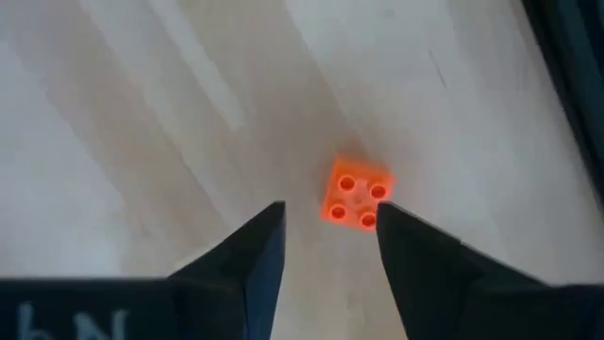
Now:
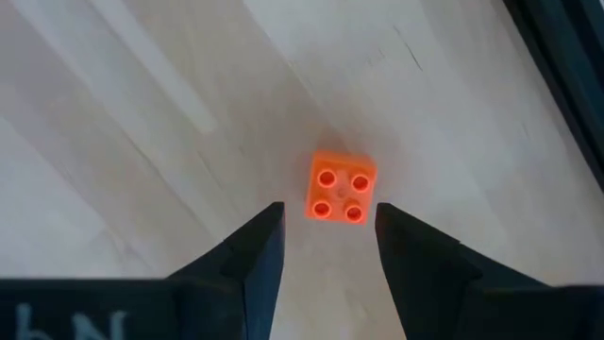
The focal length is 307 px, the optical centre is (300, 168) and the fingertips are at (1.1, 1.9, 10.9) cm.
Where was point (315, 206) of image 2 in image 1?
[332, 210]
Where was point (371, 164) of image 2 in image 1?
[389, 173]
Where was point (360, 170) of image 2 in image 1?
[379, 178]
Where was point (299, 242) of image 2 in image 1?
[311, 243]
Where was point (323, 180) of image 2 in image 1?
[342, 185]
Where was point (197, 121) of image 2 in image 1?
[227, 116]
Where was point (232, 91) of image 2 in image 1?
[264, 89]
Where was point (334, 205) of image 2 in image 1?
[351, 211]
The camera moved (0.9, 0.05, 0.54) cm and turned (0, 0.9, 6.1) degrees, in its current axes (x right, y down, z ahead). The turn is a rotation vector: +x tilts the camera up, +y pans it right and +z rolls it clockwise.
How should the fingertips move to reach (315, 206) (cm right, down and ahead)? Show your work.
Match in image 1: (332, 210)
Lens distortion: small
Corrected for the turn = (332, 210) rotated by (0, -0.9, -6.1) degrees = (331, 207)
Parallax in x = 331 - 315 = 16 px
Pixels from centre = 331 - 300 = 31 px
Depth = (focal length * move right - pixels from centre * move ahead) / parallax = (307 * 0.9 - 31 * 0.54) / 16 = (276.3 - 16.74) / 16 = 259.56 / 16 = 16.2 cm
Right of the camera = (x - centre x) * depth / focal length = (315 - 300) * 16.2 / 307 = 0.8 cm
Down from the camera = (y - centre y) * depth / focal length = (206 - 168) * 16.2 / 307 = 2.0 cm
Offset = (right, down, depth) - fingertips = (0.8, 2.0, 16.2) - (1.1, 1.9, 10.9) = (-0.3, 0.1, 5.3) cm
Is that point where the fingertips would close? no
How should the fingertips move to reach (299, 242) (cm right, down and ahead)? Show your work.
Match in image 1: (311, 243)
Lens distortion: small
Corrected for the turn = (311, 243) rotated by (0, -0.9, -6.1) degrees = (314, 242)
Parallax in x = 314 - 299 = 15 px
Pixels from centre = 314 - 300 = 14 px
Depth = (focal length * move right - pixels from centre * move ahead) / parallax = (307 * 0.9 - 14 * 0.54) / 15 = (276.3 - 7.56) / 15 = 268.74 / 15 = 17.9 cm
Right of the camera = (x - centre x) * depth / focal length = (299 - 300) * 17.9 / 307 = -0.1 cm
Down from the camera = (y - centre y) * depth / focal length = (242 - 168) * 17.9 / 307 = 4.3 cm
Offset = (right, down, depth) - fingertips = (-0.1, 4.3, 17.9) - (1.1, 1.9, 10.9) = (-1.2, 2.4, 7.0) cm
Is that point where the fingertips would close? no
